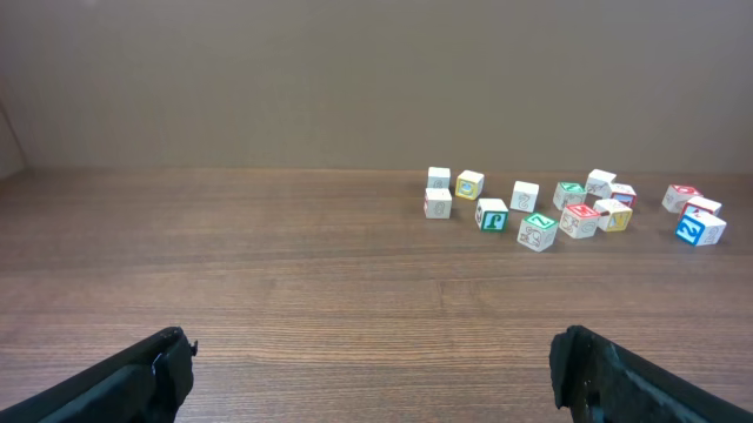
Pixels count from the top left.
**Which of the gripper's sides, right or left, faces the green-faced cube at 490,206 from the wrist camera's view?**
right

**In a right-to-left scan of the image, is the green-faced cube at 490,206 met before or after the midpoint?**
before

